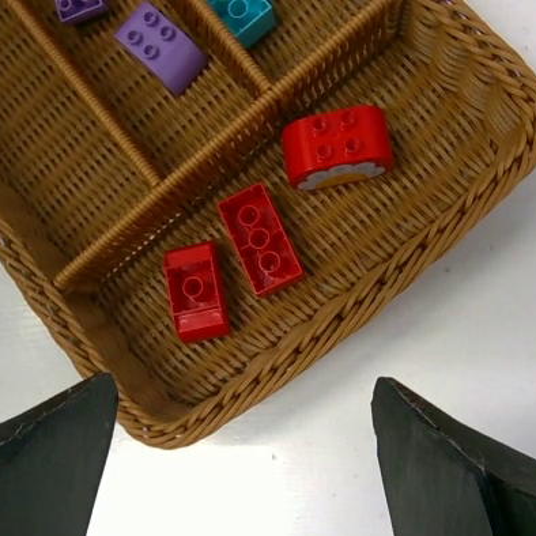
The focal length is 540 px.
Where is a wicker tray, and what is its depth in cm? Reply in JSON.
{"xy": [85, 170], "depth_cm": 37.3}
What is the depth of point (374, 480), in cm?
33.9
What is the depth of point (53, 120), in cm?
37.8
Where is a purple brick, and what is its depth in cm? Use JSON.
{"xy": [148, 34], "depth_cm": 34.6}
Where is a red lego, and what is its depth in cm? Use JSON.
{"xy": [342, 146], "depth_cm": 30.2}
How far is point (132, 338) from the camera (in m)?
0.362
